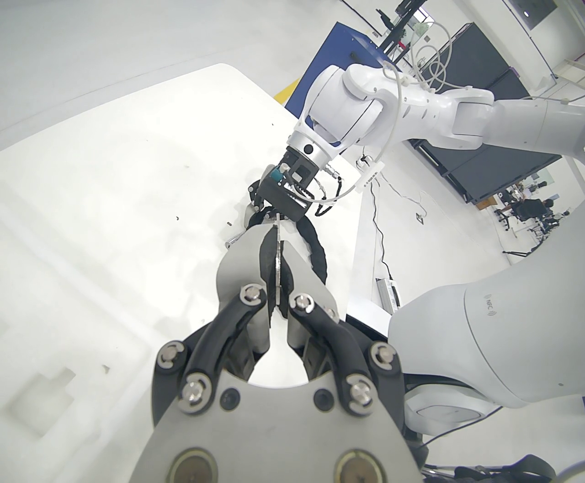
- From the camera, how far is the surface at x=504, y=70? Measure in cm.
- about 239.4 cm
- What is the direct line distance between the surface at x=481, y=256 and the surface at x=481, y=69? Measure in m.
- about 2.520 m
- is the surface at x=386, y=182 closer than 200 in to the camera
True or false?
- true
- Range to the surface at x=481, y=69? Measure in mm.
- about 2511 mm
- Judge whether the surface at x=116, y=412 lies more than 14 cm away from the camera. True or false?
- true
